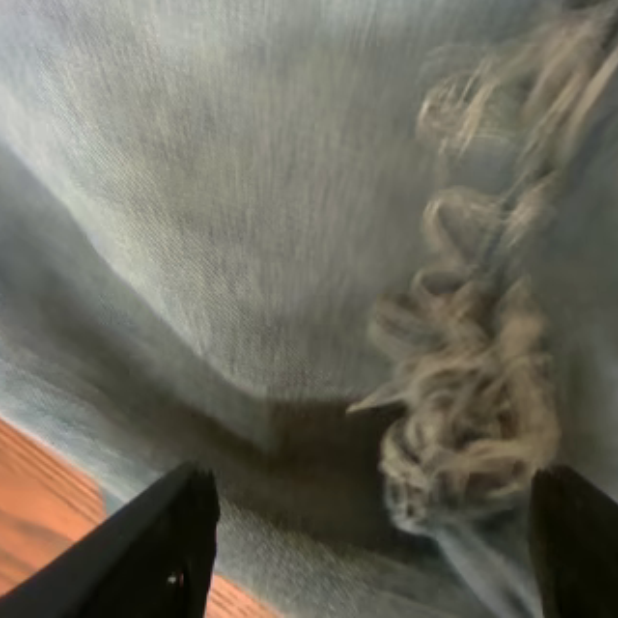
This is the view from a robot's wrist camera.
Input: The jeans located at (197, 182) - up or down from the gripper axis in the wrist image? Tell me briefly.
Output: Up, in the image.
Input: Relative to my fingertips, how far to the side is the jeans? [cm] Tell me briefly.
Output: Around 4.0 centimeters left.
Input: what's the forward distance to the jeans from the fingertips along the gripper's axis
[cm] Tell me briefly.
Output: About 6.6 centimeters along the axis.
